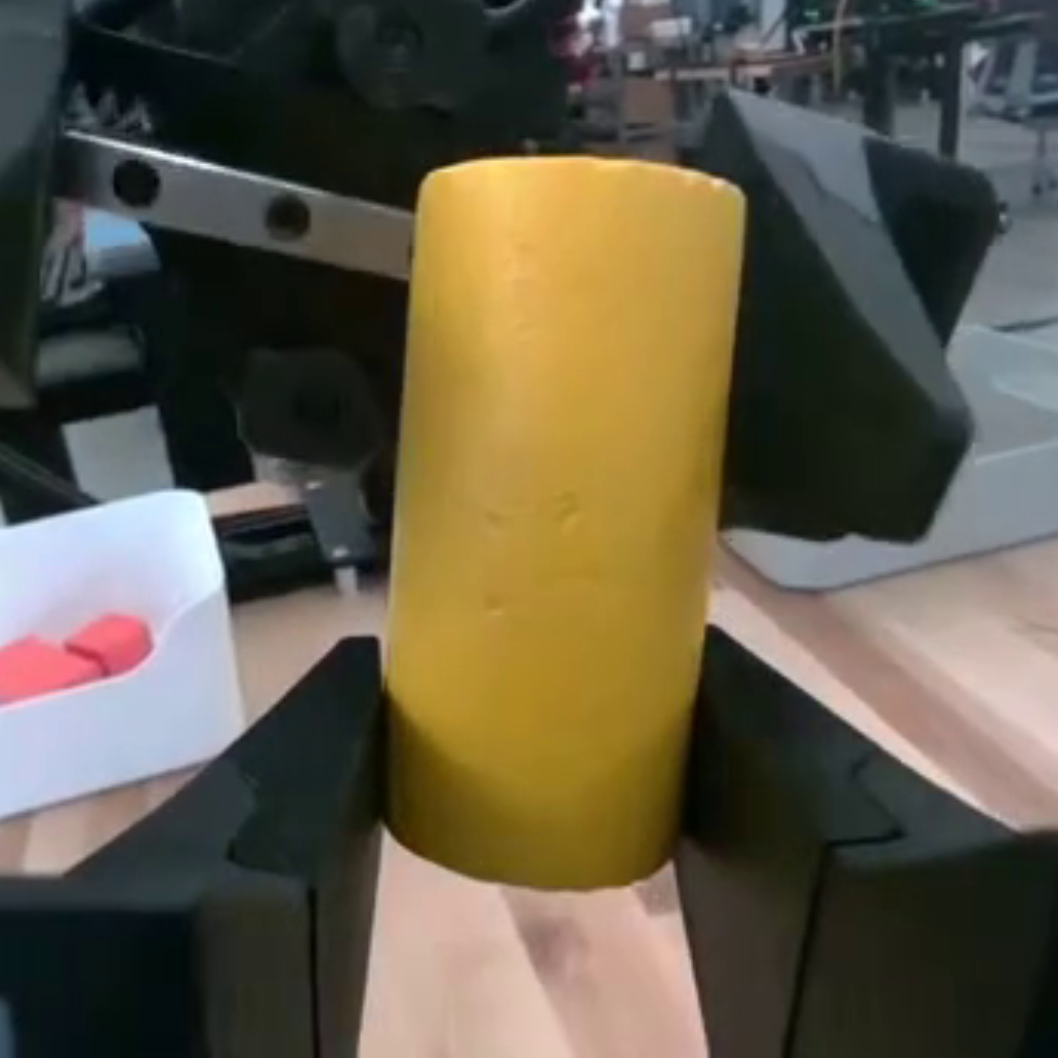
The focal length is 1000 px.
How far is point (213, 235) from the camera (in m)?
0.134
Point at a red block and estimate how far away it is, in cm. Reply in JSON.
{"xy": [32, 668], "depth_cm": 48.1}
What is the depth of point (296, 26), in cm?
13.6
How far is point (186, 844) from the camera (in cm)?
6.2
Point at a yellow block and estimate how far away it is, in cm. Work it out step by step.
Location: (579, 247)
Edges: (530, 883), (584, 162)
Size in pixels = sqrt((584 - 530)**2 + (883 - 162)**2) = 723 px
Real size ~ 6.0 cm
Distance from the camera = focal length * real size / size in pixels = 1000 * 6.0 / 723 = 8.3 cm
